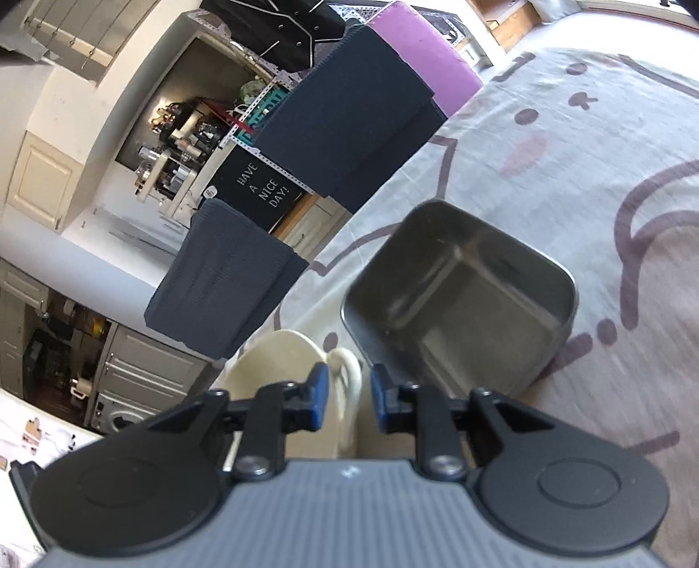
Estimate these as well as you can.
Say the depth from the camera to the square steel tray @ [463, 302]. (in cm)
Estimated at 21.9 cm.

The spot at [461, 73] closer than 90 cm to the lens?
no

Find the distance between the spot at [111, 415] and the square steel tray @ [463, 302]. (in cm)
Looks like 314.1 cm.

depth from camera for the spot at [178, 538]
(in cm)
Estimated at 3.4 cm.

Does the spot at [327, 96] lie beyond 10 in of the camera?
yes

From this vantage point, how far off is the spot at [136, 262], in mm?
The spot at [136, 262] sits about 1794 mm away.

